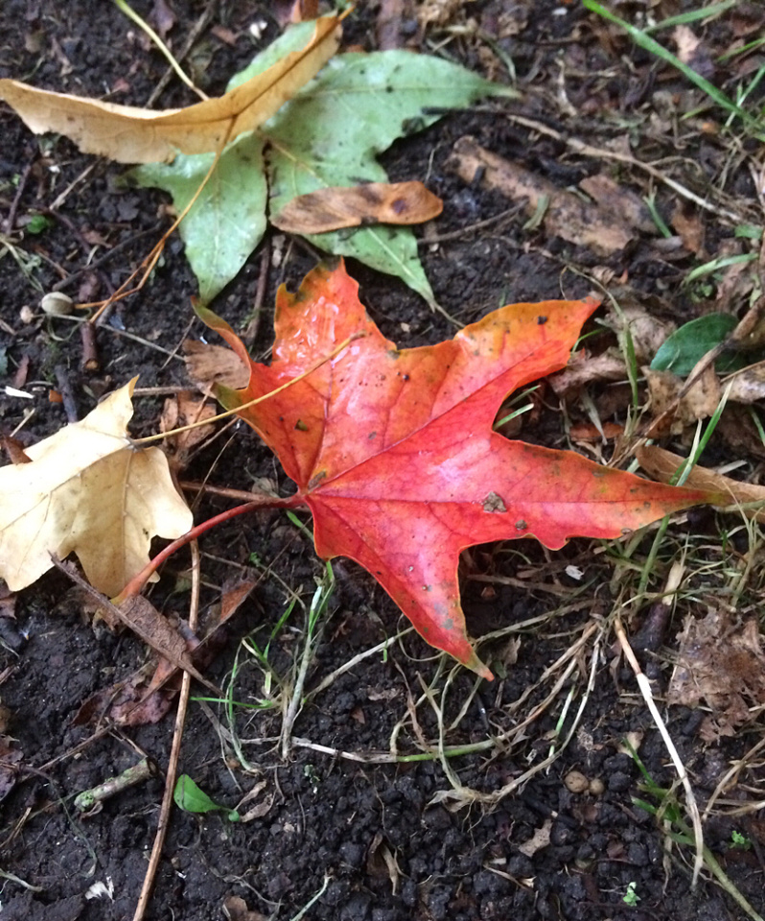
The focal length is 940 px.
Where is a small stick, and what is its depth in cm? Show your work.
Position in the image: (667, 743)
Endpoints: (617, 614), (698, 879)
Size in pixels = √((698 − 617)² + (879 − 614)²) = 277 px
Physical size ≈ 5.6 cm
Distance from the camera = focal length × physical size ÷ size in pixels = 940 × 5.6 ÷ 277 = 19.0 cm
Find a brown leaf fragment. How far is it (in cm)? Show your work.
Position in the image: (543, 194)
Endpoints: (454, 150), (627, 244)
Size in pixels = √((627 − 454)² + (244 − 150)²) = 197 px
Physical size ≈ 4.7 cm
Distance from the camera = focal length × physical size ÷ size in pixels = 940 × 4.7 ÷ 197 = 22.4 cm
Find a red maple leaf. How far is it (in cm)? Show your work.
Position in the image: (427, 445)
Endpoints: (200, 315), (618, 533)
Size in pixels = √((618 − 200)² + (533 − 315)²) = 471 px
Physical size ≈ 9.7 cm
Distance from the camera = focal length × physical size ÷ size in pixels = 940 × 9.7 ÷ 471 = 19.4 cm
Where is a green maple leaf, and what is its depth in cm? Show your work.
Position in the image: (313, 157)
Endpoints: (184, 238), (463, 68)
Size in pixels = √((463 − 184)² + (238 − 68)²) = 327 px
Physical size ≈ 7.8 cm
Distance from the camera = focal length × physical size ÷ size in pixels = 940 × 7.8 ÷ 327 = 22.4 cm
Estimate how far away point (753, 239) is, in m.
0.219
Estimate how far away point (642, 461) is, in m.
0.200
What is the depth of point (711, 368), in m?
0.206
